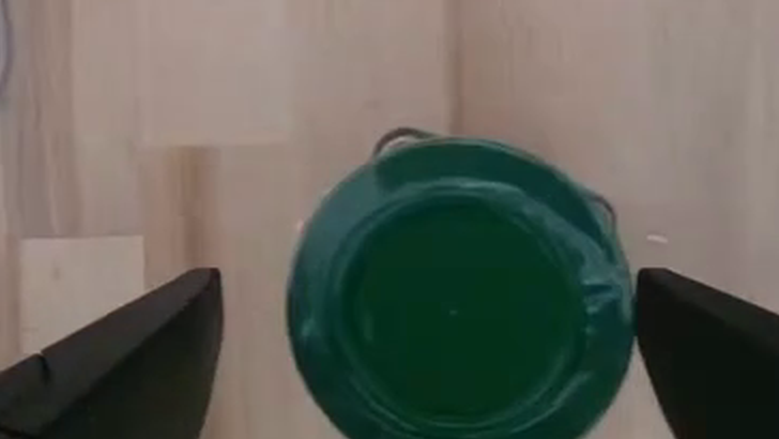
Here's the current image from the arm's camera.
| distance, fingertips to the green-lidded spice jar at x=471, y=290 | 2 centimeters |
